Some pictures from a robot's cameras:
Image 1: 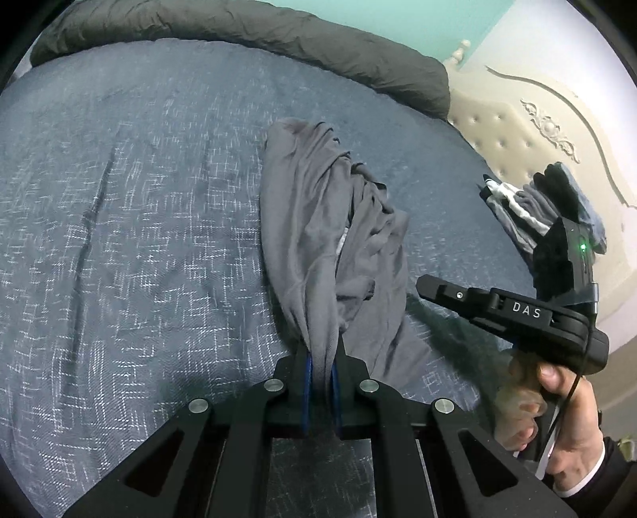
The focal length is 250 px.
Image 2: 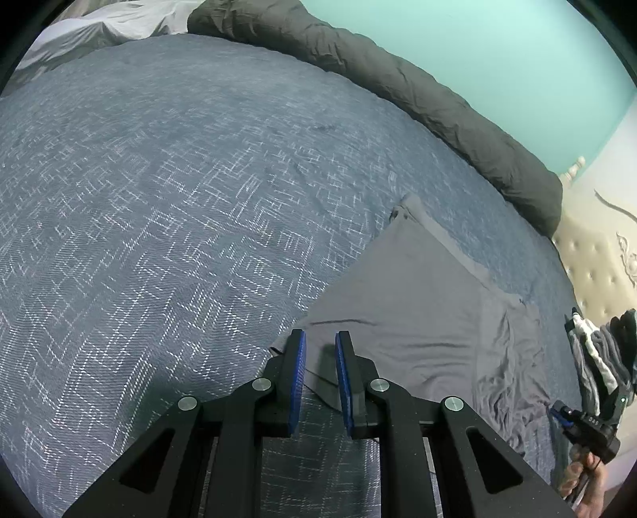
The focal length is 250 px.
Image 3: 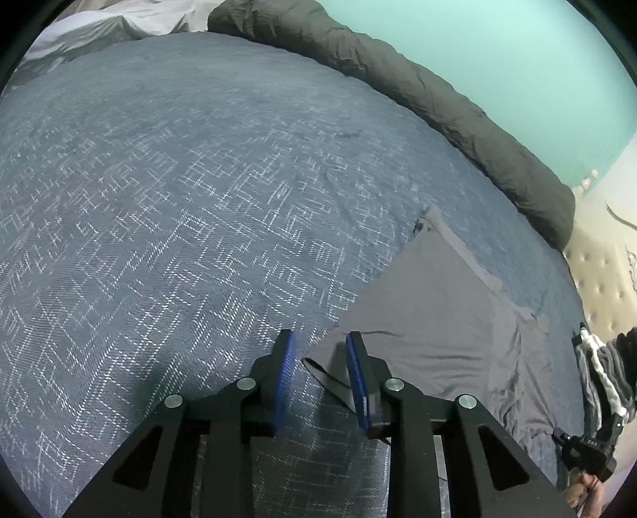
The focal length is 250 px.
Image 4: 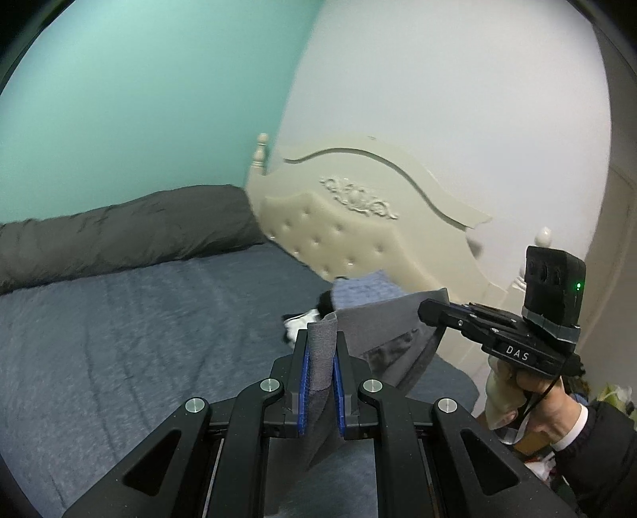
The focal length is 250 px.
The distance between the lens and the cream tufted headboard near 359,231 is 92.5 centimeters.
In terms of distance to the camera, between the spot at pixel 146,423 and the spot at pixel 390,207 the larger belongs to the spot at pixel 390,207.
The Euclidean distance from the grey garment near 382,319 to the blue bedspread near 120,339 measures 72.6 centimeters.
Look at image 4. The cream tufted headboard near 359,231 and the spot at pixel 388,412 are 89.2 centimeters apart.
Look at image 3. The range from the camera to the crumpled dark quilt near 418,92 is 59.2 centimeters.
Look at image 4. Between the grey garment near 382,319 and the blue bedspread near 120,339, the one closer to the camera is the grey garment.
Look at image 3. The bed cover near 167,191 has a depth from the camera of 13.1 centimeters.
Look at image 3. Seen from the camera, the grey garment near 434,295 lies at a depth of 19.7 centimeters.
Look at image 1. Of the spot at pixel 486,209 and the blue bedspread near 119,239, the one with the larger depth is the spot at pixel 486,209.
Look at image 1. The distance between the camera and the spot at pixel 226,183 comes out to 18.9 centimeters.
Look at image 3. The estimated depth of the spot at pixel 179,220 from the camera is 12.7 centimeters.
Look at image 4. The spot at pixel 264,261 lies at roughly 110.7 centimeters from the camera.
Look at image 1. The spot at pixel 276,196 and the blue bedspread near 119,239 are 12.6 centimeters apart.
